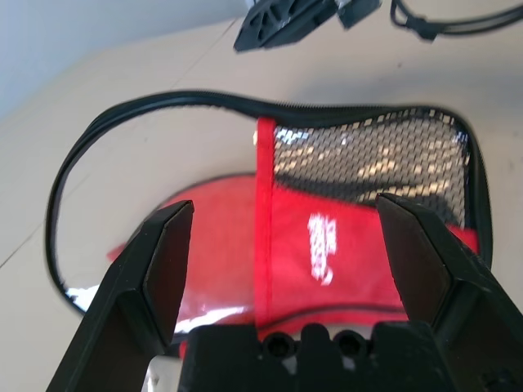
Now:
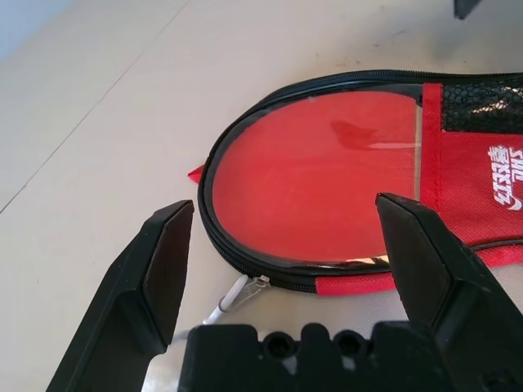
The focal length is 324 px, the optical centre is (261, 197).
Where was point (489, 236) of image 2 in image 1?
hidden
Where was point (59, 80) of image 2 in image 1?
[60, 124]
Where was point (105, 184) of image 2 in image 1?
[94, 247]
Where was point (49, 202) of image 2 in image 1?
[34, 261]
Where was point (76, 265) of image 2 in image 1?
[53, 342]
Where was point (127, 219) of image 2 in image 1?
hidden
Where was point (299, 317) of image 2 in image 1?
out of view
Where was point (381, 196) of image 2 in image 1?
on the gripper
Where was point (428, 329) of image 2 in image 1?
on the gripper
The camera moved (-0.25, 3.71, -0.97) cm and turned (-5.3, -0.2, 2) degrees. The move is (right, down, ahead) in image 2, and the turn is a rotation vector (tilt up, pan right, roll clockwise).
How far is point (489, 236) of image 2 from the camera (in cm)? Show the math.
Same point in image 1: hidden, so can't triangulate
Depth ≈ 16.6 cm
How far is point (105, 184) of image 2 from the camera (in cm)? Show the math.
Same point in image 1: (94, 247)
Lens distortion: small
Corrected for the turn = (94, 247) rotated by (5.3, 0.2, -2) degrees = (99, 222)
Parallax in y = 222 - 184 = 38 px
Pixels from centre = 222 - 197 = 25 px
Depth = (focal length × move down - pixels from centre × move ahead) / parallax = (324 × 3.71 - 25 × (-0.97)) / 38 = (1202.04 - (-24.25)) / 38 = 1226.29 / 38 = 32.3 cm
